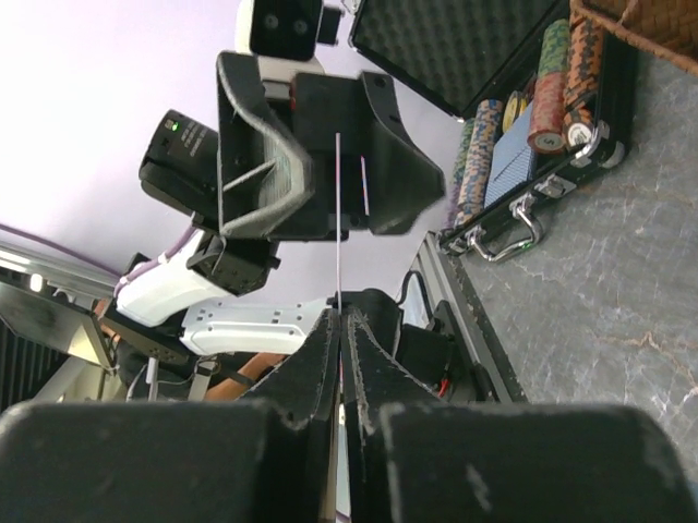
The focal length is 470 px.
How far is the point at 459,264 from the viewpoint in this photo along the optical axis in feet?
2.07

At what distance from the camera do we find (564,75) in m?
0.44

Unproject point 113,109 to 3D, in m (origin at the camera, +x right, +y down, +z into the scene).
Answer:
(-0.362, -0.234, 0.719)

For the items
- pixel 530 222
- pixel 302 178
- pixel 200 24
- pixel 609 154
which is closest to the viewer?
pixel 302 178

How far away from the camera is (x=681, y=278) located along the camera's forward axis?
28.5 centimetres

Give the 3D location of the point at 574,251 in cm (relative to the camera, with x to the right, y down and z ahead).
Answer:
(19.0, -0.9, 39.8)

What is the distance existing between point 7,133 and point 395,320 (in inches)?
26.77

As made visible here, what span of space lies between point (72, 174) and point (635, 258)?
0.79 meters

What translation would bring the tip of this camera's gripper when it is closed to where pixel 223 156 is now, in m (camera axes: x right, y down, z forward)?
(-0.063, -0.072, 0.094)

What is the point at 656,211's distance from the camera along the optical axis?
1.057 feet

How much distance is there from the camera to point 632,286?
0.32m

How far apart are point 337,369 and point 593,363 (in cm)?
29.9

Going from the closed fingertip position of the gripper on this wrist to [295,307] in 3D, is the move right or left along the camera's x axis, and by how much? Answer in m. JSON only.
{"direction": "left", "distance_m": 0.059}

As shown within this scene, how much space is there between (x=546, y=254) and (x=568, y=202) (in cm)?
5.1

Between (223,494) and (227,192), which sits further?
(227,192)

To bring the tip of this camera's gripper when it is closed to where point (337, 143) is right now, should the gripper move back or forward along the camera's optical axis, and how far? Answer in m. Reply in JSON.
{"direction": "forward", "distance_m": 0.125}

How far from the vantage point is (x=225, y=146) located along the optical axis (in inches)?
9.65

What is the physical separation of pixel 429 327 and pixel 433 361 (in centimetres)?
10.1

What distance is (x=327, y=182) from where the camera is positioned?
27.2 cm

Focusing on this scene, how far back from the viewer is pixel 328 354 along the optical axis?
4.02 inches

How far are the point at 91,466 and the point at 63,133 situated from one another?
33.49 inches

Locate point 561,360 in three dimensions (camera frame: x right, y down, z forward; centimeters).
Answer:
(16.6, 7.7, 36.8)

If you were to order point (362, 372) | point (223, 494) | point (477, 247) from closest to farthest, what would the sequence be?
1. point (223, 494)
2. point (362, 372)
3. point (477, 247)

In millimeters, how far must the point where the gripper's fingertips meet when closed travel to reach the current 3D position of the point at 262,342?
401

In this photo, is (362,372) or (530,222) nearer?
(362,372)

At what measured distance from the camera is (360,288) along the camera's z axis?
864mm

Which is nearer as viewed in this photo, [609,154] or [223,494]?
[223,494]
